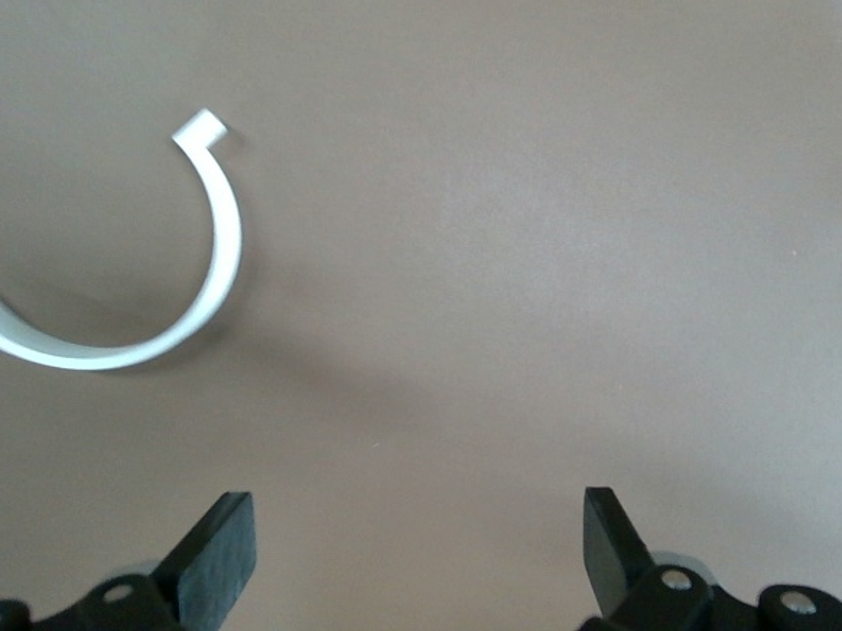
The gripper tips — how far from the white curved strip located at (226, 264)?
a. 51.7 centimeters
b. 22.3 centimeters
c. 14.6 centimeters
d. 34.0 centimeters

b

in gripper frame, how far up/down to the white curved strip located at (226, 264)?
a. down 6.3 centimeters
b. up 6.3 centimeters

b

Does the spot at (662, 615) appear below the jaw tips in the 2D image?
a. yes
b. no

a

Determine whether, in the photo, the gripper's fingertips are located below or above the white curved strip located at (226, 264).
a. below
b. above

a

